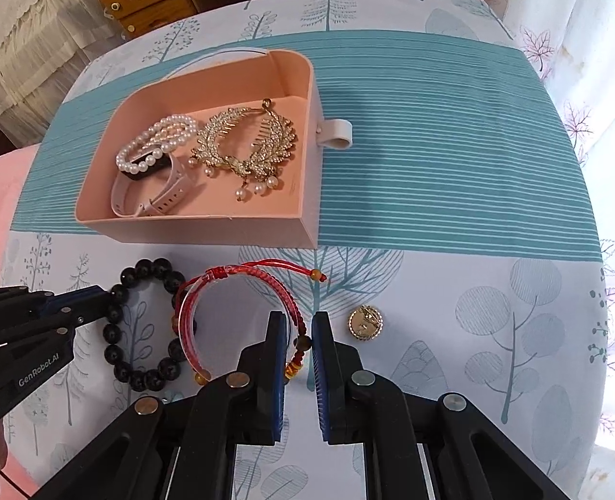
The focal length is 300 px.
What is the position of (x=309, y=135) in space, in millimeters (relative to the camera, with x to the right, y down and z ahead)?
(1, -53, 131)

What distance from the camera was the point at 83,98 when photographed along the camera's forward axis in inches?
11.58

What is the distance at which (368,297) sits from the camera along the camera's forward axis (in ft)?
0.50

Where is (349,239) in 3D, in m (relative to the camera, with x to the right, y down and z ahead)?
(0.023, -0.006, 0.164)

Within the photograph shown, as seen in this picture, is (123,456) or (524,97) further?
(524,97)

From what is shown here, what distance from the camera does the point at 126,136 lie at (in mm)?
205

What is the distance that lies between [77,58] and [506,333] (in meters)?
1.41

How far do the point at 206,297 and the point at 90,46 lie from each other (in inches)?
47.84

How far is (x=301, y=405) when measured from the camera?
0.14 m

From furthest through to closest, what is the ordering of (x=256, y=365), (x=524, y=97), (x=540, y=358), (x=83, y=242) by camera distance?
(x=83, y=242) → (x=524, y=97) → (x=540, y=358) → (x=256, y=365)

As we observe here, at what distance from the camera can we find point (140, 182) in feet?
0.68

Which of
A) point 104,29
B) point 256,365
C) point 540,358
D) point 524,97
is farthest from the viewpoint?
point 104,29

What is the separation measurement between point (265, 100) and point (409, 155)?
109mm

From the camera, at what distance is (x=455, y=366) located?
0.13m

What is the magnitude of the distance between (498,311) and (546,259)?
0.05 metres

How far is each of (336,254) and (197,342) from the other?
3.77 inches

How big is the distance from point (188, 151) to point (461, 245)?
199 millimetres

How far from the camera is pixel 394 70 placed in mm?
198

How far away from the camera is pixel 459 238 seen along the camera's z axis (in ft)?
0.50

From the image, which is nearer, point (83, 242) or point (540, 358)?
point (540, 358)

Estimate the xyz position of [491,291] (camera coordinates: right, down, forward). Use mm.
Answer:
(102, 23, 140)

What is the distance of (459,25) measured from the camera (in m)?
0.21
